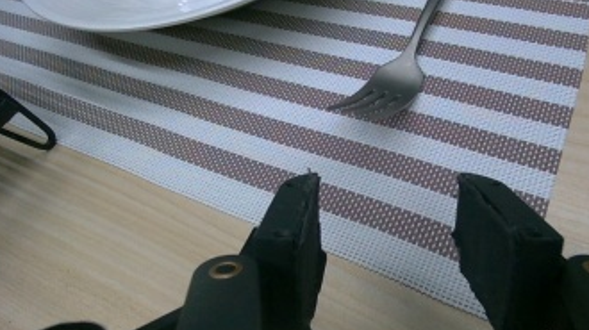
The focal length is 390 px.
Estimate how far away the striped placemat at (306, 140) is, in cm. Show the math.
Actual size ≈ 23.2 cm
Opposite edges: (59, 140), (563, 140)
Apparent size = 563 - 59 = 504 px
Distance = focal length * actual size / apparent size = 390 * 23.2 / 504 = 18.0 cm
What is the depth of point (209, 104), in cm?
18.9
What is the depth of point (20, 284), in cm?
15.3
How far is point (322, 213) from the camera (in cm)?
15.0
